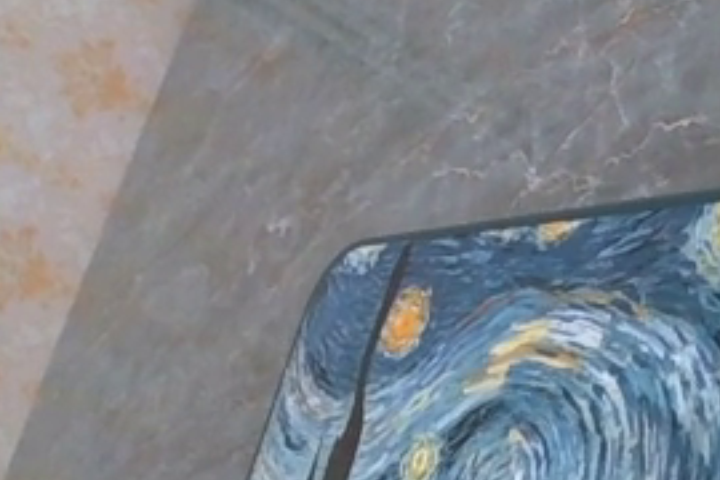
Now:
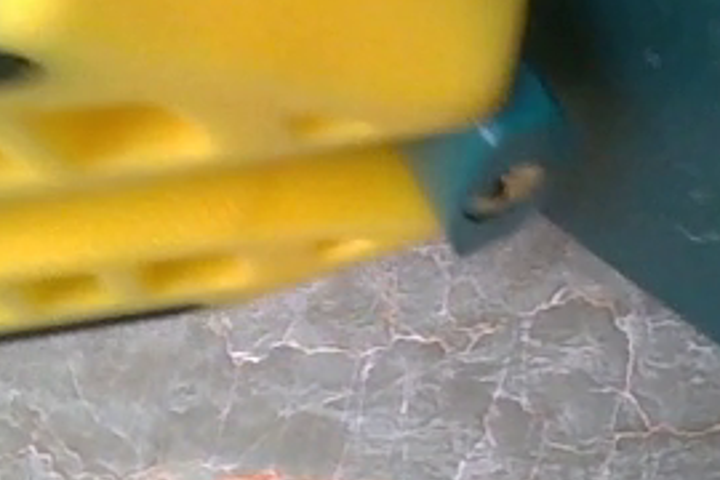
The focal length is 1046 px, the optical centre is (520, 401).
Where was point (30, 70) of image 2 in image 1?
out of view
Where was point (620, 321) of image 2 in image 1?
out of view
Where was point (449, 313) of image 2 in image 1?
out of view
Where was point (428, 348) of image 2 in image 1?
out of view
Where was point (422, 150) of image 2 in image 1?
out of view
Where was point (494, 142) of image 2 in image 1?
out of view
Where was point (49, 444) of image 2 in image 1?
out of view
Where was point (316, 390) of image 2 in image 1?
out of view
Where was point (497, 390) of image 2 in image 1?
out of view
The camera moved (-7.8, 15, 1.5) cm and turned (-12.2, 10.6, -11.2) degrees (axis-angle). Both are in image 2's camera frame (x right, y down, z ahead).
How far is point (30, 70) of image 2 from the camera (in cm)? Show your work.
Same point in image 1: out of view, so can't triangulate
Depth by eye ≈ 6.1 cm
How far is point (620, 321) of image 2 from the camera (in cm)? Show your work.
Same point in image 1: out of view, so can't triangulate
Depth by eye ≈ 17.5 cm
